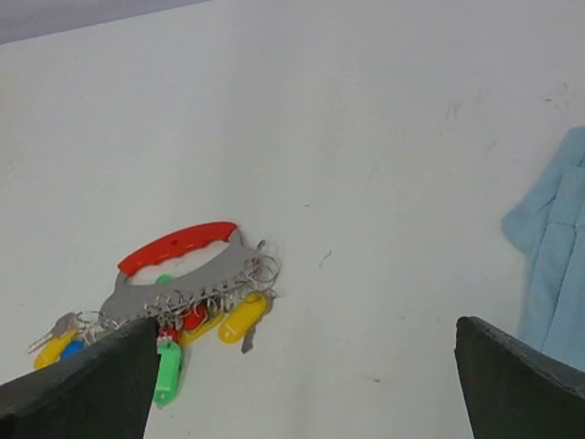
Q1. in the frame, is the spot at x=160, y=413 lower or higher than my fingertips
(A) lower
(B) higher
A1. A

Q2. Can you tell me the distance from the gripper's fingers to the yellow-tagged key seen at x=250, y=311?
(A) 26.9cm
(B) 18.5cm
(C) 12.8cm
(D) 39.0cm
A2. A

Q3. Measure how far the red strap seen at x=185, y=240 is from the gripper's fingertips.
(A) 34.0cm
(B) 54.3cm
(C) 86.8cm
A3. A

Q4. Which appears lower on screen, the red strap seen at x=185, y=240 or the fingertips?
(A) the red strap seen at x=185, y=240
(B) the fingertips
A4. B

